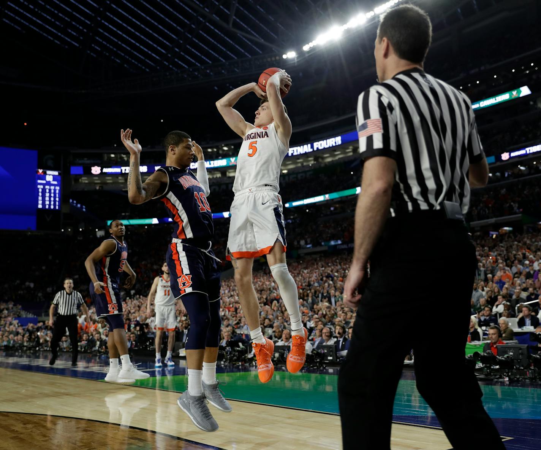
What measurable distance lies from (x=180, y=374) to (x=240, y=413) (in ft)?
15.2

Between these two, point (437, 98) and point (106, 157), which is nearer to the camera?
point (437, 98)

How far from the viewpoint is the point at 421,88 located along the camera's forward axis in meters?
1.93

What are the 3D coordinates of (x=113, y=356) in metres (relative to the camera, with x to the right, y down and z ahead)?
(-2.46, 2.06, 7.61)

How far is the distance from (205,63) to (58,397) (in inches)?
1142

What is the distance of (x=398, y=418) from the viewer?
15.7 feet

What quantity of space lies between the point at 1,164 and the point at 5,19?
39.7ft

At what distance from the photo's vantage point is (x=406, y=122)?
6.07ft

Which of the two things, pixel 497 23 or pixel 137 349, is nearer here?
pixel 137 349

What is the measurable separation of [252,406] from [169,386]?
93.1 inches

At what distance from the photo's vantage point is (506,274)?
1309 cm

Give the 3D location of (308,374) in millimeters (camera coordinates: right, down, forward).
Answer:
(736, 2915, 9445)

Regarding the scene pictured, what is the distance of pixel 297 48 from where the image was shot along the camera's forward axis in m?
28.1

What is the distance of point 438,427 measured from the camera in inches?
167

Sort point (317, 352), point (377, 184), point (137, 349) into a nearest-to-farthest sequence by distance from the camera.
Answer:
point (377, 184), point (317, 352), point (137, 349)

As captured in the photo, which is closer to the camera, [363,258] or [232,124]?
[363,258]

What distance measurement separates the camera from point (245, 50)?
31000 millimetres

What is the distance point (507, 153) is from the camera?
82.3 ft

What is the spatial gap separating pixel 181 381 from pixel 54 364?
5855 mm

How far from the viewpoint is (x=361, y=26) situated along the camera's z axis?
25.3 metres

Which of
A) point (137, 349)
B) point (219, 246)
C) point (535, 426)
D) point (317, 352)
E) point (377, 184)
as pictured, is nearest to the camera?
point (377, 184)

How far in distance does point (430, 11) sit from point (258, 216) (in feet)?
92.7

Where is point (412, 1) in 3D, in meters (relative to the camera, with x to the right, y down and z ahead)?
(6.94, -10.88, 23.66)
